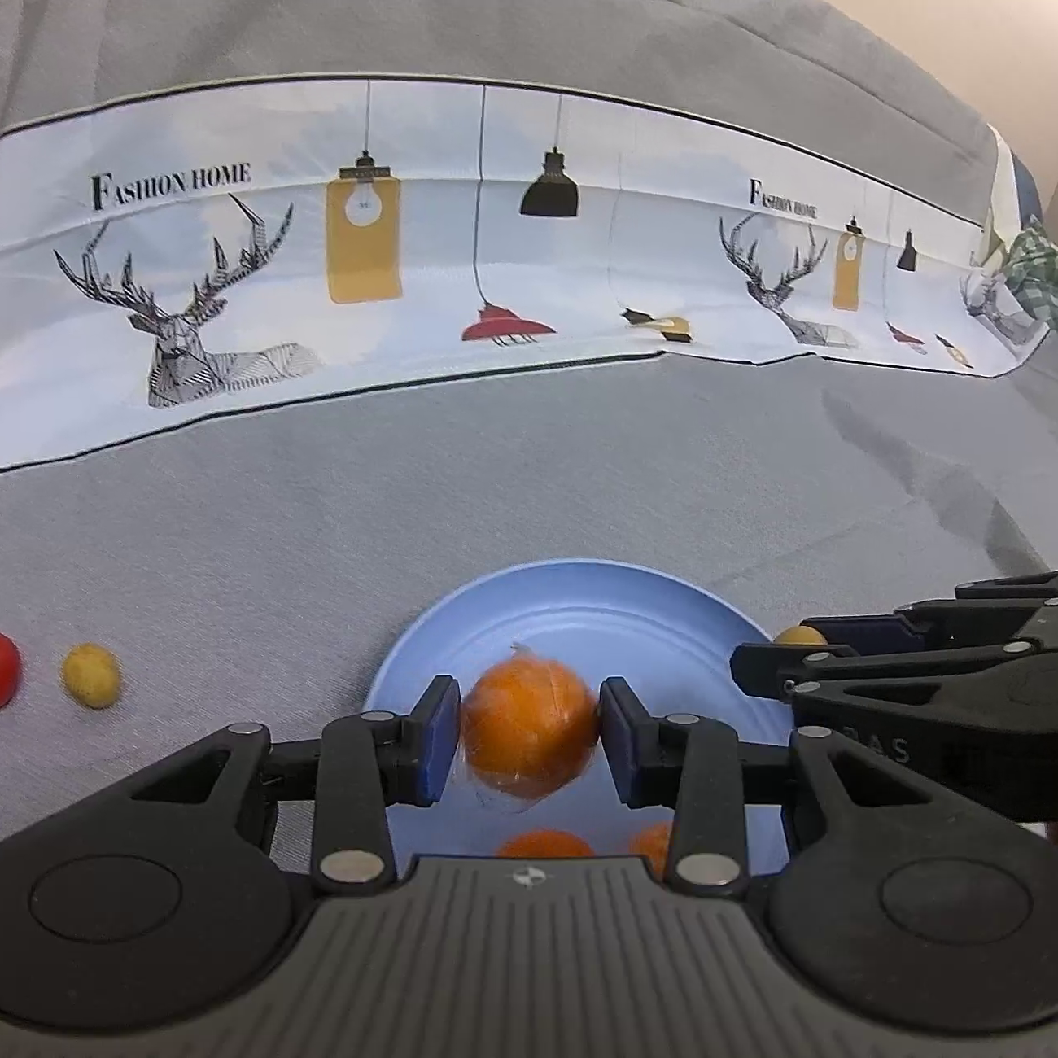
Planning a pinch grasp: is the wrapped orange at (530, 737) narrower than the 0.061 m finger gap? True or false?
true

